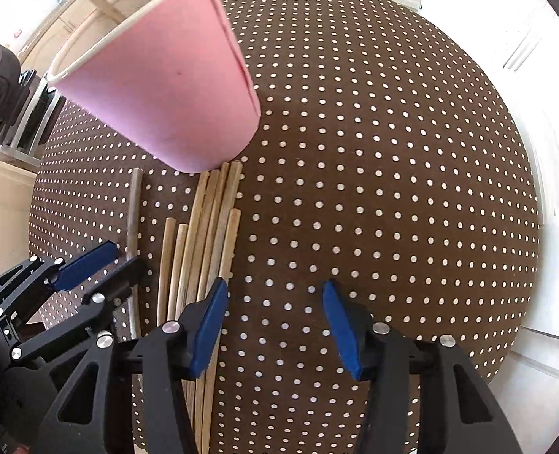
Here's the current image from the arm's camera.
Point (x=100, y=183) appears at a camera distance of 15 cm.
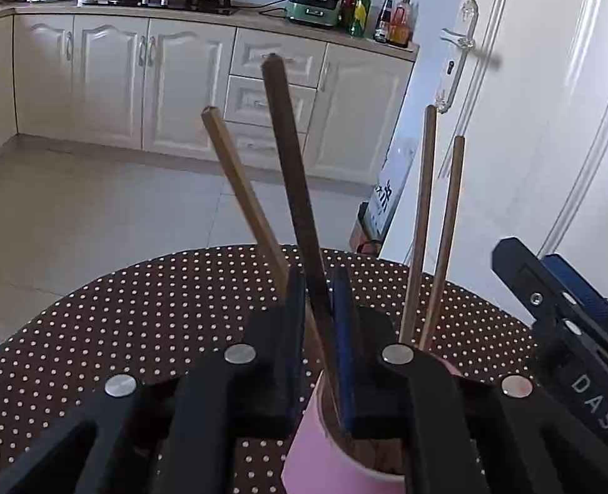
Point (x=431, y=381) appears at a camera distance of 8 cm.
